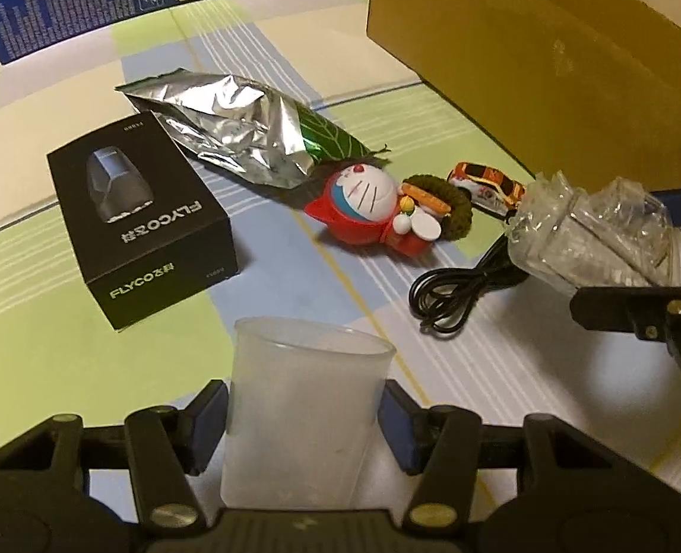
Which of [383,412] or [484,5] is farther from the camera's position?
[484,5]

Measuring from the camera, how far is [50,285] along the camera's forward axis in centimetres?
22.6

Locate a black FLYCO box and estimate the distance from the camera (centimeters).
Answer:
(146,227), 20.4 centimeters

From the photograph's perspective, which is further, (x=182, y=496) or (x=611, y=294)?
(x=611, y=294)

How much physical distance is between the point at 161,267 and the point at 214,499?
0.114 metres

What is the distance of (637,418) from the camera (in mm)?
213

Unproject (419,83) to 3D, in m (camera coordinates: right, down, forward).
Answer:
(0.074, -0.173, 0.370)

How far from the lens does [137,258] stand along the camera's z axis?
19.4cm

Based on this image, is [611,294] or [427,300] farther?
[427,300]

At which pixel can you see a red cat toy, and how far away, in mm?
[366, 203], 229 mm

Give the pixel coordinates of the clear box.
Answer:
(585, 239)

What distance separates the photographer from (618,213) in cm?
16.0

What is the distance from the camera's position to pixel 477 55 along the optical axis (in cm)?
30.2

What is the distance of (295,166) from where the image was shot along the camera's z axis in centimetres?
25.4

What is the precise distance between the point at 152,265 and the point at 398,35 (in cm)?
31.2

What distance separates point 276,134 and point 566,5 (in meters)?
0.388

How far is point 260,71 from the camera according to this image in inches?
14.02

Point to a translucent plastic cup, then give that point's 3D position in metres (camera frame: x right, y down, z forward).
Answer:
(300, 381), at (-0.011, 0.031, 0.126)

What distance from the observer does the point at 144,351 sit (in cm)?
21.2

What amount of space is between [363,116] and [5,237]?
0.283 metres

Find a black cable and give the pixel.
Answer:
(461, 286)

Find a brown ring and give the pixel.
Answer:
(455, 209)

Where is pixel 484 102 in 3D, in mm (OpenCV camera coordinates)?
(117, -138, 323)
